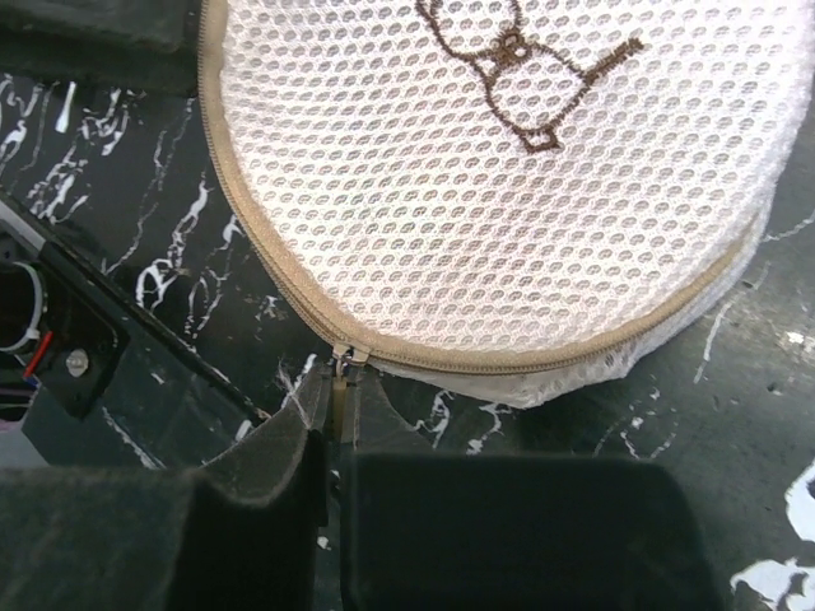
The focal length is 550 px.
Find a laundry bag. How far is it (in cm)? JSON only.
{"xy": [498, 159], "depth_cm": 14.2}
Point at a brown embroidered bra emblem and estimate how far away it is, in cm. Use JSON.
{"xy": [498, 63], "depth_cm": 14.1}
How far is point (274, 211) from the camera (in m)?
0.149
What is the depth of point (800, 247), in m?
0.209
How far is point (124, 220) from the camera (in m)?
0.381
